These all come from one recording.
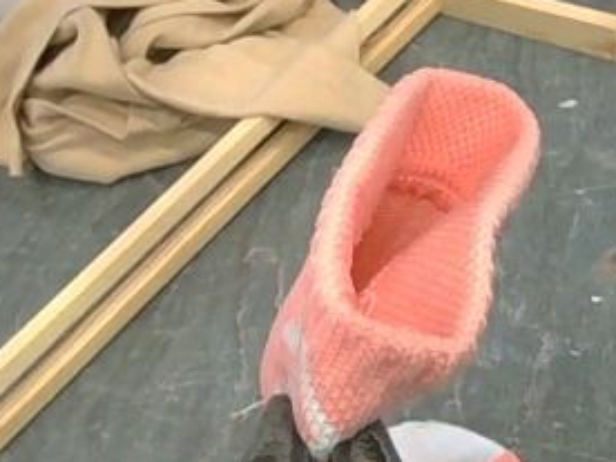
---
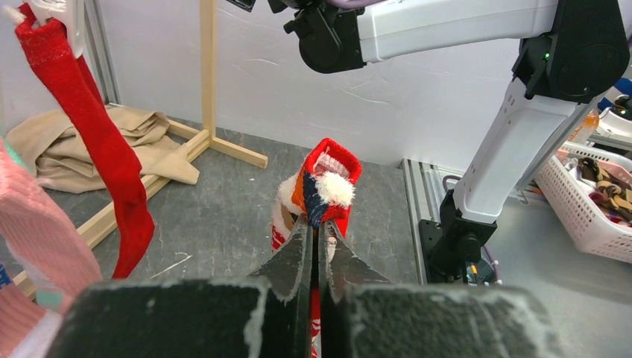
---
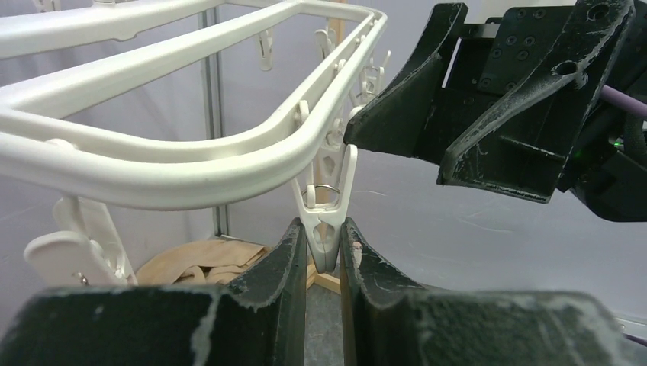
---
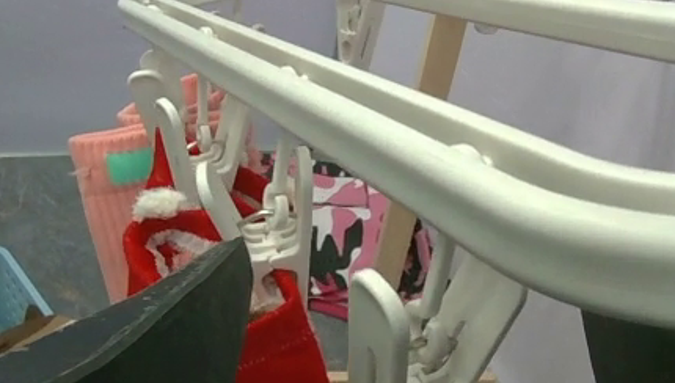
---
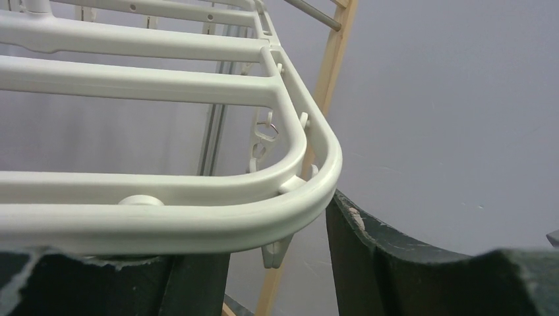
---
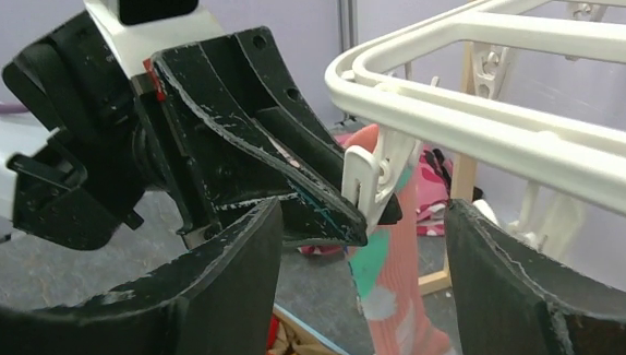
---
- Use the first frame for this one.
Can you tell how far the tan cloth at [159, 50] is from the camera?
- 25.1 inches.
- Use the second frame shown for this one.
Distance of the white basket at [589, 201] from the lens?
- 25.4 inches.
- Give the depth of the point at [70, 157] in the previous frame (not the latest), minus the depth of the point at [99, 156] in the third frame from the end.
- 4.5 inches.
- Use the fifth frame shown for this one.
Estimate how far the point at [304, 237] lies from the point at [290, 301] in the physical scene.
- 6.0 inches.
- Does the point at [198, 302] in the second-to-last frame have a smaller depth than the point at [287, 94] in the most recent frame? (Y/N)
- Y.
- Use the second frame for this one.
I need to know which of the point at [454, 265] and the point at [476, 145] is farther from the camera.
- The point at [476, 145].
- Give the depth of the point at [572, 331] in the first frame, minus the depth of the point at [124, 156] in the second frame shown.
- 9.5 inches.
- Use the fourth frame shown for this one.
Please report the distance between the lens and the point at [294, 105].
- 6.7 inches.
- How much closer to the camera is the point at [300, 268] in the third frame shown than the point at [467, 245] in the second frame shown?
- 15.0 inches.
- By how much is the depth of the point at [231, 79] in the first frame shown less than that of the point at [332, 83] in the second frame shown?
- 4.1 inches.
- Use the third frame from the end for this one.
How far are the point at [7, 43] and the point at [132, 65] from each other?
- 5.8 inches.
